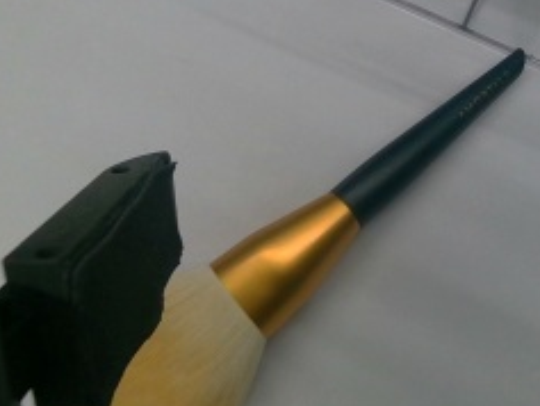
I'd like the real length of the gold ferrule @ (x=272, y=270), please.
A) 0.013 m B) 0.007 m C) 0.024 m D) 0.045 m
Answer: D
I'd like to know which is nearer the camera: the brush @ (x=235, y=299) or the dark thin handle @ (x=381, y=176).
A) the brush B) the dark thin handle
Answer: A
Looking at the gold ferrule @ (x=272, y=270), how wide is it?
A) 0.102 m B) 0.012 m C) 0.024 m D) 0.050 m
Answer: C
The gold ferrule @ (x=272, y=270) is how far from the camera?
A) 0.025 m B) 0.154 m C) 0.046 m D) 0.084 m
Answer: B
